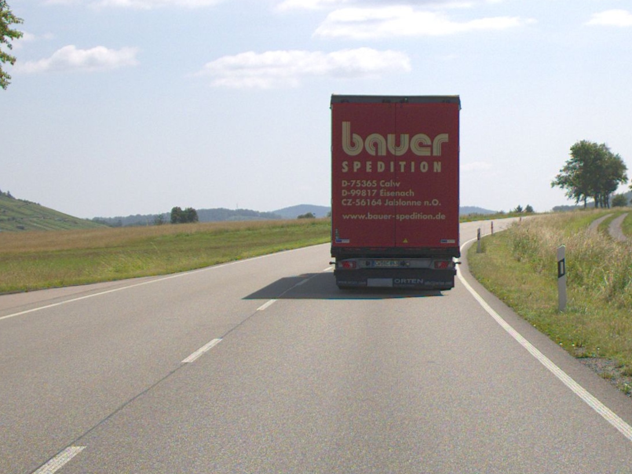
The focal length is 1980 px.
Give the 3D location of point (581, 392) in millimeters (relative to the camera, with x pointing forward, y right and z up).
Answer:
(17669, 2369, -1376)

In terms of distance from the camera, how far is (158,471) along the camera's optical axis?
472 inches

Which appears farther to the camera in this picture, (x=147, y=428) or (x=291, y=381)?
(x=291, y=381)

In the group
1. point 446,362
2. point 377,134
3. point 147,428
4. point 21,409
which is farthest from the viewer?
point 377,134

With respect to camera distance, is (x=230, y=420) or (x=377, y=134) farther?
(x=377, y=134)

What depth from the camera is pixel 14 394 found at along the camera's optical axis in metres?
17.4

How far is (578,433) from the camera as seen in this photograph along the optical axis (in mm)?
14307

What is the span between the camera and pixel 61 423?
14869mm

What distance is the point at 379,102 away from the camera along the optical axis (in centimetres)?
3845

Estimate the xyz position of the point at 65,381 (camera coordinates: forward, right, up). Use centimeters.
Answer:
(1860, -233, -134)

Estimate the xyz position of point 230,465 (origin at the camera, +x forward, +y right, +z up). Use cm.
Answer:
(1229, -52, -140)

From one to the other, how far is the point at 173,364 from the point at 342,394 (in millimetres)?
3561

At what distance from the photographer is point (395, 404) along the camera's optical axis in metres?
16.2

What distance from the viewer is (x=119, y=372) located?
19.6 metres

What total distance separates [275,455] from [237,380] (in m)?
5.77

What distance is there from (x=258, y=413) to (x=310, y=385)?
2571 millimetres

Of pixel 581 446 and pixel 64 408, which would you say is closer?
pixel 581 446

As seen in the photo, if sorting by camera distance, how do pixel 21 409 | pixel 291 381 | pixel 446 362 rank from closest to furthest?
pixel 21 409
pixel 291 381
pixel 446 362

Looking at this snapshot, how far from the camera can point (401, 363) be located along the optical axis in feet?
67.5

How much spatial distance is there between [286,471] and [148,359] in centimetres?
945

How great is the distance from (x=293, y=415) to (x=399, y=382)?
3.30 meters

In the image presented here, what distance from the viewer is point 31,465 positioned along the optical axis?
487 inches

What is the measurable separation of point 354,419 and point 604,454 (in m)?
2.69
